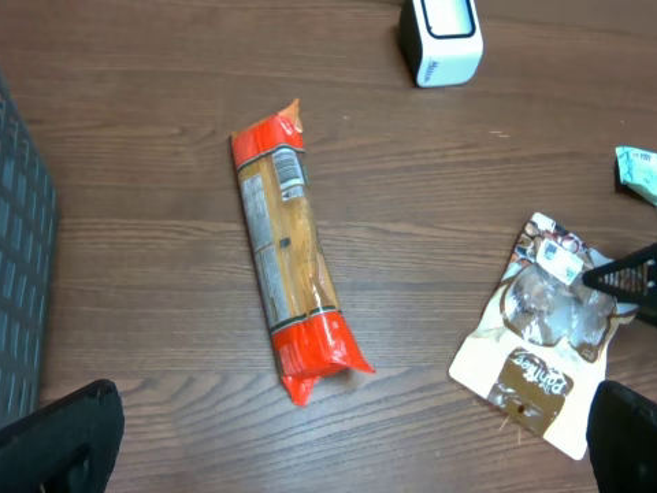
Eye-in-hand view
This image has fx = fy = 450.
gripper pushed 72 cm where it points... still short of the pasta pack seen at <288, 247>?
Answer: no
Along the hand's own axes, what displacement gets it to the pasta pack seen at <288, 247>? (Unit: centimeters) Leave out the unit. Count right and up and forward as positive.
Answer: [-5.8, -11.7, 31.6]
